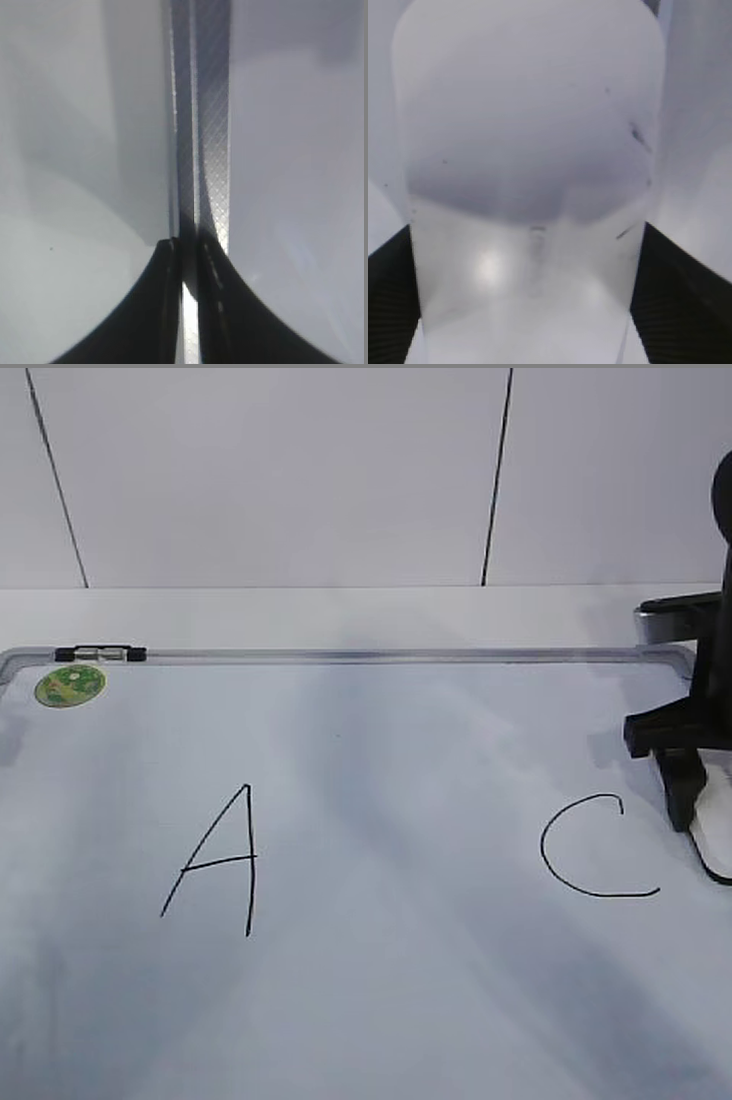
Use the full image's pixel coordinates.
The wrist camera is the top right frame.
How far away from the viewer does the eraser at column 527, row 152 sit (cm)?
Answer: The camera is 8.4 centimetres from the eraser at column 527, row 152.
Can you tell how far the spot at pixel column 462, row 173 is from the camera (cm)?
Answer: Approximately 8.6 centimetres.
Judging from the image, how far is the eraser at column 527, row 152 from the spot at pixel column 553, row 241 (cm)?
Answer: Just about 2.5 centimetres.
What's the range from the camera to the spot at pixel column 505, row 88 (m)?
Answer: It's 0.078 metres away.
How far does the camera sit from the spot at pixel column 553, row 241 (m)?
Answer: The spot at pixel column 553, row 241 sits about 0.095 metres away.
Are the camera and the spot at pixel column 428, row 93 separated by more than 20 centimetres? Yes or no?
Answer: no
